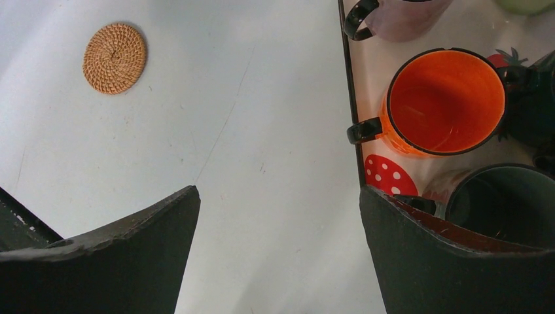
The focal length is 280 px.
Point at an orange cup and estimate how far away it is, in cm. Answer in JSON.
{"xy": [442, 110], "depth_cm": 29.6}
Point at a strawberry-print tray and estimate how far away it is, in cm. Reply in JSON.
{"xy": [511, 38], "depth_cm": 29.3}
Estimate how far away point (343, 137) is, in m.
0.323
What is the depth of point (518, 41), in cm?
29.1
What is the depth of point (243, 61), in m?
0.352
